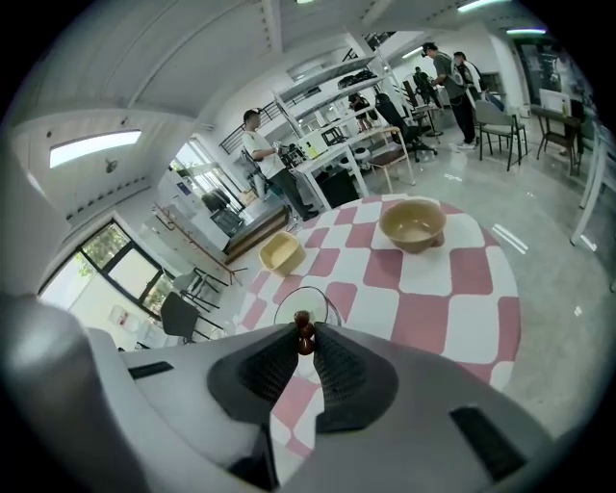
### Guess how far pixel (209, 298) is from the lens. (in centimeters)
217.5 centimeters.

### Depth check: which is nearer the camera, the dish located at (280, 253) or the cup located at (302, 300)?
The cup.

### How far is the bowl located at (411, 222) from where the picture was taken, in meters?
0.239 meters.

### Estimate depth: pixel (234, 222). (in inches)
140.4 inches.

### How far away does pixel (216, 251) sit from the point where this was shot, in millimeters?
2690 millimeters.

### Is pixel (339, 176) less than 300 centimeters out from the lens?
Yes.

